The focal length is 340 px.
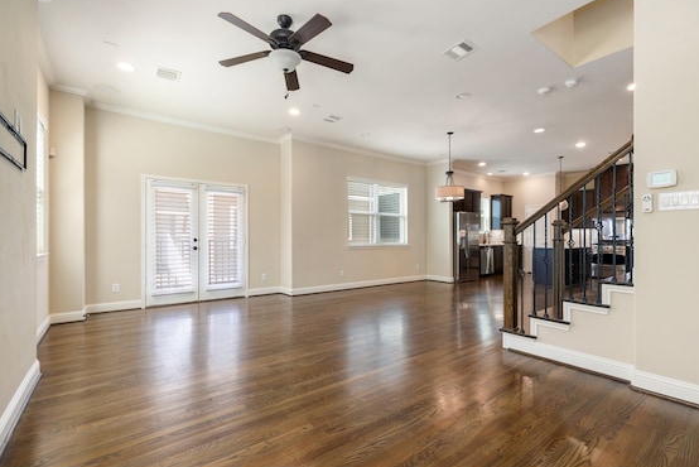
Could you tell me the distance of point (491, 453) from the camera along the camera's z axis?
1.69 m

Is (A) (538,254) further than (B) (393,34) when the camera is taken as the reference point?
Yes

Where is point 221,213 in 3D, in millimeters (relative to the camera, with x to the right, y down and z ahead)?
(-2220, -335, 6084)

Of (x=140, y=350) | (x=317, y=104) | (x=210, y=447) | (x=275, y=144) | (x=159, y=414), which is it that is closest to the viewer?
(x=210, y=447)

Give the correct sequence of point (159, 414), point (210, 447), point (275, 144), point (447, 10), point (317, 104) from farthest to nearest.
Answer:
point (275, 144) > point (317, 104) > point (447, 10) > point (159, 414) > point (210, 447)

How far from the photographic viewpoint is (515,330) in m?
3.20

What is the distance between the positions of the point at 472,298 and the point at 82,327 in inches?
226

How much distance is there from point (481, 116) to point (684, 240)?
11.9ft

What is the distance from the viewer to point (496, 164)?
8.58 meters

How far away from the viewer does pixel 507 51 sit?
3412mm

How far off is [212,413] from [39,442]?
86 cm

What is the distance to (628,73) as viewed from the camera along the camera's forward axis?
378 cm

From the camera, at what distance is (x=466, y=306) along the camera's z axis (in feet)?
17.6

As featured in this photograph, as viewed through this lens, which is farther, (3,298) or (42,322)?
(42,322)

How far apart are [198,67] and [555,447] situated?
15.1ft

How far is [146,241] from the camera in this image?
541cm

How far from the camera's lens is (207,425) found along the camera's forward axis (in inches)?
80.4

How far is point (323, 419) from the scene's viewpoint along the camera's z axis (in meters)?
2.08

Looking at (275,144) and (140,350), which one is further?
(275,144)

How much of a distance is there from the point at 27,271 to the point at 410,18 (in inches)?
139

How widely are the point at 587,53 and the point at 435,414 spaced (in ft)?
12.9

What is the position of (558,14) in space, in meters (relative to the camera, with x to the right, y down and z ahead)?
(1.78, -1.86, 2.88)

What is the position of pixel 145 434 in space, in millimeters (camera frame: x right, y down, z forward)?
(-1147, 1139, 1963)
